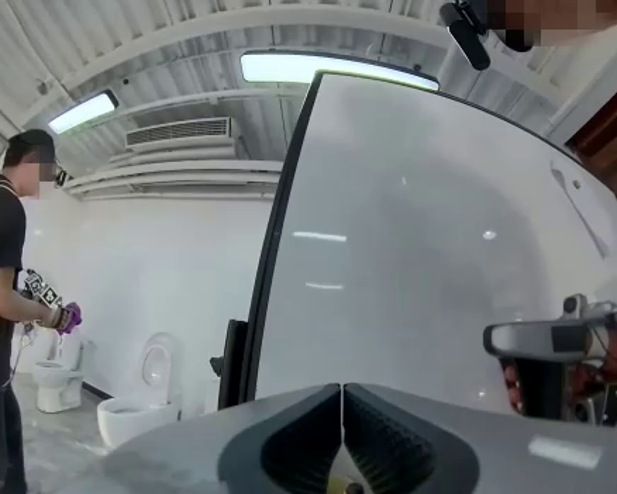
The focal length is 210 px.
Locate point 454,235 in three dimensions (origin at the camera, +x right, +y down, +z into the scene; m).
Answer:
(0.213, -0.021, 0.270)

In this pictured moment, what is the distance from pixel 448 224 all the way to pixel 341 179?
0.571 ft

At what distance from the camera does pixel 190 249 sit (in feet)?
5.774

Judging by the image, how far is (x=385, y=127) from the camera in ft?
1.135

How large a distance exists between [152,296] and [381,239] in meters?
2.058

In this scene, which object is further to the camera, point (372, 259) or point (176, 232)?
point (176, 232)

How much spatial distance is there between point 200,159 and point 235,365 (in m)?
2.038

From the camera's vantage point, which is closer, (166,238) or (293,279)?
(293,279)

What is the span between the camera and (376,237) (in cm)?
27.5

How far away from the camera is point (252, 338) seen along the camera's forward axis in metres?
0.230

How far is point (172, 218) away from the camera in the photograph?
1.883 metres

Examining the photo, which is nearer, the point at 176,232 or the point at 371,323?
the point at 371,323

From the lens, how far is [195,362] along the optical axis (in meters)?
1.424

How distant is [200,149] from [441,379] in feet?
7.126

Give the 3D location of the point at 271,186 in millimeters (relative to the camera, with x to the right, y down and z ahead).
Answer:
(-344, -555, 1930)

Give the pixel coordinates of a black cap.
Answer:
(354, 490)

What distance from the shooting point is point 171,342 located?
1486 millimetres

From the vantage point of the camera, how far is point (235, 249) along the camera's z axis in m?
1.745
